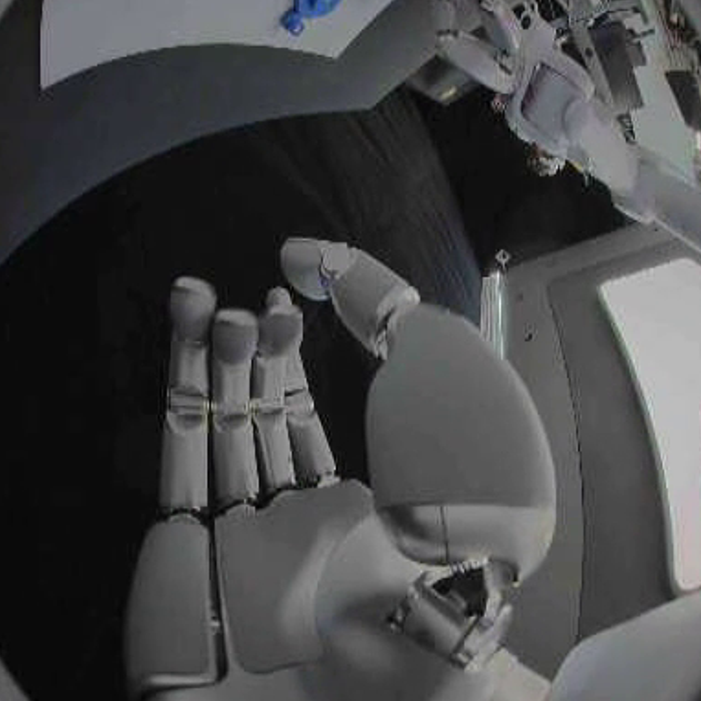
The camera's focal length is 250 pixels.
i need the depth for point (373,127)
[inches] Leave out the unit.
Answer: 51.0
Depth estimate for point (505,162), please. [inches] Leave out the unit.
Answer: 88.8
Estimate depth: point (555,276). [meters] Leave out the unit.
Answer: 2.421
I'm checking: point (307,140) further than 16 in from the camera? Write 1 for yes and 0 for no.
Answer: 1
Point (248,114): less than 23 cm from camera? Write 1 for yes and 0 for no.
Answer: 0
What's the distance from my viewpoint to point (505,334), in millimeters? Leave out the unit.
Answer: 2555
